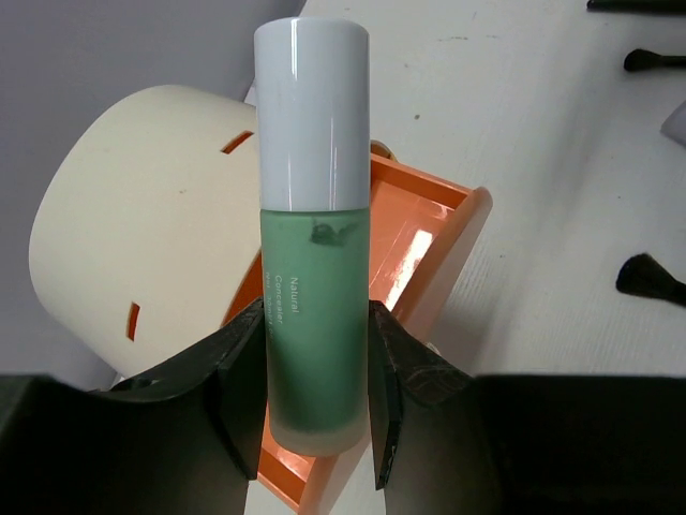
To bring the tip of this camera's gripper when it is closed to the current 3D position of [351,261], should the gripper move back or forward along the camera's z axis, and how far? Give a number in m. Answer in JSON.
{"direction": "back", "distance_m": 0.031}

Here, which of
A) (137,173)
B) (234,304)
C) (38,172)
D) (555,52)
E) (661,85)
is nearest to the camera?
(234,304)

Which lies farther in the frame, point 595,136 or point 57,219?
point 595,136

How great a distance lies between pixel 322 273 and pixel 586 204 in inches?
15.01

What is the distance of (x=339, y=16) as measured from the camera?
55.6cm

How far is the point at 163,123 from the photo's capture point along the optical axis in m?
0.258

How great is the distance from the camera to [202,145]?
240 mm

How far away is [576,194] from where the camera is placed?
1.335 feet

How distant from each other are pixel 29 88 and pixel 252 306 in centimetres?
35.7

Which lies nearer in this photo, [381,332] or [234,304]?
[381,332]

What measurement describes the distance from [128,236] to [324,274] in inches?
6.34

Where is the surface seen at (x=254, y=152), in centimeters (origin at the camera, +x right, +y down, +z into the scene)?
(-4.4, -6.0, 23.1)

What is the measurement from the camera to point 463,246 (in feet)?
0.701

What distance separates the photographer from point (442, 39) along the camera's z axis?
500mm

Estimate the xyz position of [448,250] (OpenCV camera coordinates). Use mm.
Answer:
(51, -5, 188)

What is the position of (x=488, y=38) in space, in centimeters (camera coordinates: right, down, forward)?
(17.7, -25.8, 48.1)

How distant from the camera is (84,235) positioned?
0.804ft

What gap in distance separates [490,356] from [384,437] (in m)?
0.335

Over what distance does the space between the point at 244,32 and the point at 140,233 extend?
42.3cm

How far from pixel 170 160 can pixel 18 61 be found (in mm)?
218

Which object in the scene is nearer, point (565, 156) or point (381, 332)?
point (381, 332)

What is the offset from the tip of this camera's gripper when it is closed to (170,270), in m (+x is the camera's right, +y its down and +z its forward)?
(-0.079, -0.012, 0.067)

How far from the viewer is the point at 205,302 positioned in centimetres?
20.4

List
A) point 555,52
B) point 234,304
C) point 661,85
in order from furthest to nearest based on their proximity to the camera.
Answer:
point 555,52, point 661,85, point 234,304

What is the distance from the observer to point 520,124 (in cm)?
44.2

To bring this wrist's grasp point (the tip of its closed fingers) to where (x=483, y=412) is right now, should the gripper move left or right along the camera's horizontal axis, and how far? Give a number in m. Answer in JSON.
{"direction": "right", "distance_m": 0.019}

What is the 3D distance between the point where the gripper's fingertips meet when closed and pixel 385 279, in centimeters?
11.2
